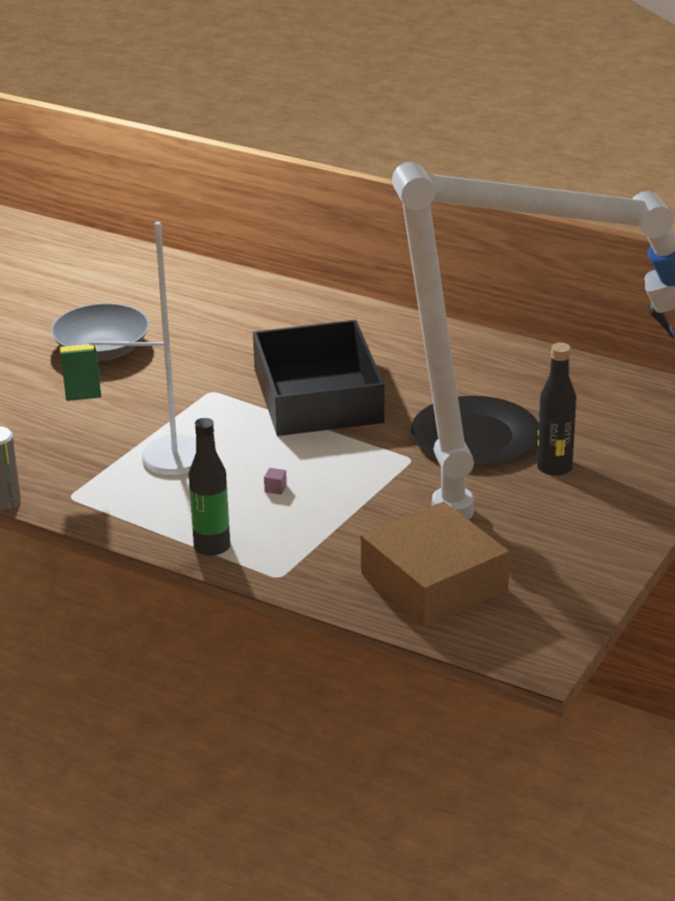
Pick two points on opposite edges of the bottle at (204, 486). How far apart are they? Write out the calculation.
Actual span ~ 5.9 cm
Opposite edges: (189, 487), (226, 485)
Span in the image = sqrt((226 - 189)**2 + (487 - 485)**2) = 37 px
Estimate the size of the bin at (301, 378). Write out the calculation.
Actual span ~ 21.3 cm
Opposite edges: (259, 384), (377, 369)
Span in the image = sqrt((377 - 259)**2 + (384 - 369)**2) = 119 px
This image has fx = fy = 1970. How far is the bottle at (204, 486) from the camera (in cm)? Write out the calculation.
Depth = focal length * actual span / span in the image = 1970 * 5.9 / 37 = 314.1 cm
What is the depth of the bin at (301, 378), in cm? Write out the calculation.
Depth = focal length * actual span / span in the image = 1970 * 21.3 / 119 = 352.6 cm
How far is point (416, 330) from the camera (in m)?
3.74
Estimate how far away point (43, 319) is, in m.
3.80
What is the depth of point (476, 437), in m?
3.41
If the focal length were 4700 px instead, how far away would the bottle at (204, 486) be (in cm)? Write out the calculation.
Depth = focal length * actual span / span in the image = 4700 * 5.9 / 37 = 749.5 cm
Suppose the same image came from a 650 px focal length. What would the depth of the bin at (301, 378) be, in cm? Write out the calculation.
Depth = focal length * actual span / span in the image = 650 * 21.3 / 119 = 116.3 cm
